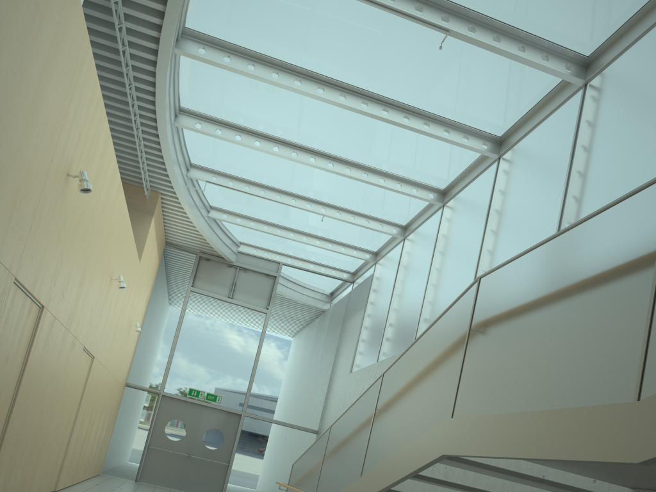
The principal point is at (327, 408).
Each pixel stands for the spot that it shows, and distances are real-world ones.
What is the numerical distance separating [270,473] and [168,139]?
7758 mm

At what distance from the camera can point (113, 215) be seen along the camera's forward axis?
272 inches

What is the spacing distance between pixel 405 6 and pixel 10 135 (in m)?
4.14

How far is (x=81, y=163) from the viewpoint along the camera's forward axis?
5.08 m

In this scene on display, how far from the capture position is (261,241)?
13175 mm

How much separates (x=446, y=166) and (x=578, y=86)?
2.62 metres

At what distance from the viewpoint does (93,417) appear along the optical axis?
939 centimetres

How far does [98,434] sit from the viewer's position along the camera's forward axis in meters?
10.5

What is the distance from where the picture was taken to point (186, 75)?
7.37 metres

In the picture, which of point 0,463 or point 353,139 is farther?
point 353,139

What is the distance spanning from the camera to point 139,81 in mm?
6924

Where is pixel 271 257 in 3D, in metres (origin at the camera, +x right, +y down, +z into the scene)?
(-1.43, -3.82, 13.70)

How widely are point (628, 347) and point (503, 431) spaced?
84 centimetres

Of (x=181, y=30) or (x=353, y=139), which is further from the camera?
(x=353, y=139)

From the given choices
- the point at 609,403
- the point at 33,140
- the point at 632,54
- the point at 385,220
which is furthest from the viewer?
the point at 385,220

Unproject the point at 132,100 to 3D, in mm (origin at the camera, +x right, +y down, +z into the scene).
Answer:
(-2633, -4153, 7322)

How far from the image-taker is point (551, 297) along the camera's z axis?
9.40 feet

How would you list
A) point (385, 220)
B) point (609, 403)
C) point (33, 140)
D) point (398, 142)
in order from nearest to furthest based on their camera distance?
1. point (609, 403)
2. point (33, 140)
3. point (398, 142)
4. point (385, 220)

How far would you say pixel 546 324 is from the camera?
285cm

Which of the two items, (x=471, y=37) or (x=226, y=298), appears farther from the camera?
(x=226, y=298)

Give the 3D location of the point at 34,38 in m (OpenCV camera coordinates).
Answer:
(-1.87, -2.36, 3.47)

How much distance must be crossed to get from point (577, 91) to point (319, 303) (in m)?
8.45

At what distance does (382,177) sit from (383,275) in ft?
9.54
